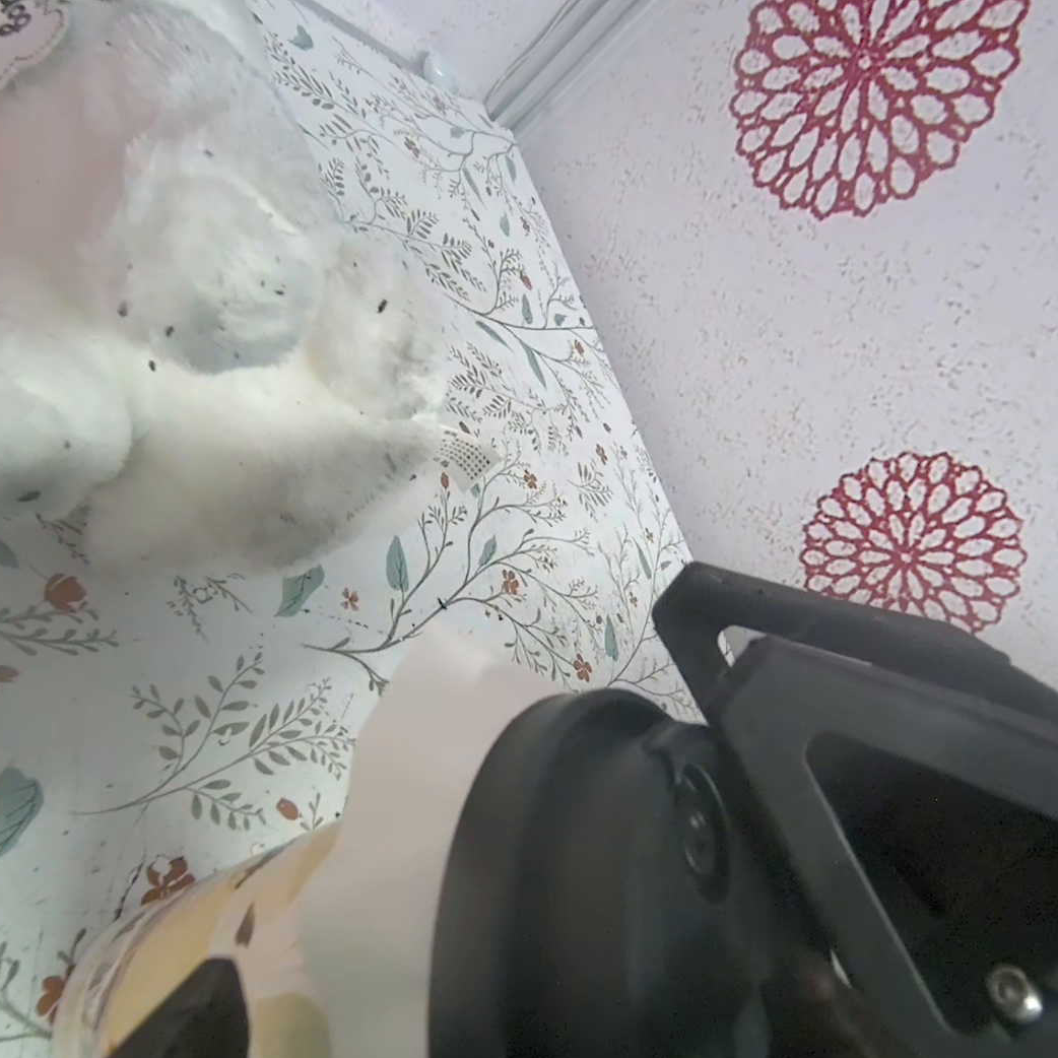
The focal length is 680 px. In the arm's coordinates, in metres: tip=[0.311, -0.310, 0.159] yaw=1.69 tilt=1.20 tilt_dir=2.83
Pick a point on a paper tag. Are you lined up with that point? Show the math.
Paper tag: pixel (13, 47)
Spot straight below the gripper: (102, 1017)
Error right in the image ≈ -0.110 m
Error up in the image ≈ 0.214 m
Image right, in the arm's axes = (cos(yaw), sin(yaw)) = (cos(1.69), sin(1.69)) = (-0.119, 0.993)
Image up, in the arm's axes = (-sin(yaw), cos(yaw)) = (-0.993, -0.119)
Move = error right * image right + error up * image up = -0.110 * (-0.119, 0.993) + 0.214 * (-0.993, -0.119) = (-0.199, -0.135) m
Goal = tip + move = (0.311, -0.310) + (-0.199, -0.135) = (0.112, -0.445) m
Length of the move = sqrt((-0.199)^2 + (-0.135)^2) = 0.240 m
Lined up (within 0.02 m)? 0.240 >= 0.02, so no
